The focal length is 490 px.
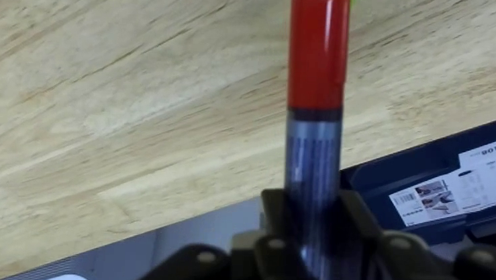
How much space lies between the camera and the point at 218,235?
119.8 cm

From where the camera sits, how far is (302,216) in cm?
15.7

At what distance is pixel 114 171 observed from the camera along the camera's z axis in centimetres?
42.2

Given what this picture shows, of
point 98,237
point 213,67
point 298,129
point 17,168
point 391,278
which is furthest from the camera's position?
point 98,237

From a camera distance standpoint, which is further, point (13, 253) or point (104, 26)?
point (13, 253)

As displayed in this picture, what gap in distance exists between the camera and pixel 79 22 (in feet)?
1.044

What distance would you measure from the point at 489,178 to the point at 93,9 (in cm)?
64.4

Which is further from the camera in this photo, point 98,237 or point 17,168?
point 98,237

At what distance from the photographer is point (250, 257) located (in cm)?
12.8

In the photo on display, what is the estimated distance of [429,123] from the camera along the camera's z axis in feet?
1.231

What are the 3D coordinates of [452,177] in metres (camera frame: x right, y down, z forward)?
(0.302, 0.056, 0.743)

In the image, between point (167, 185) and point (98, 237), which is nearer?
point (167, 185)

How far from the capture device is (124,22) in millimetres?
318

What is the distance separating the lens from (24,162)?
416 millimetres

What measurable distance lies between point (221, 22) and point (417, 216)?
1.997 ft

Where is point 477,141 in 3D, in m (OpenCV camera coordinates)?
(0.313, 0.003, 0.691)

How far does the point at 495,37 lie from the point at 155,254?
1.032m

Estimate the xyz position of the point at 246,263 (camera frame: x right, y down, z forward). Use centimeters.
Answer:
(0.0, 3.2, 12.6)

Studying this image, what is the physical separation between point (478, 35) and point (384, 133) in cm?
9.5

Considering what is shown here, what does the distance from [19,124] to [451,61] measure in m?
0.321

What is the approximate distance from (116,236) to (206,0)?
28.8 cm

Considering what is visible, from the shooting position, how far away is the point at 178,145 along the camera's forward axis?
39.8 cm

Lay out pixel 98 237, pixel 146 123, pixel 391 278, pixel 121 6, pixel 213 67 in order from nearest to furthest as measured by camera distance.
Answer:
pixel 391 278, pixel 121 6, pixel 213 67, pixel 146 123, pixel 98 237
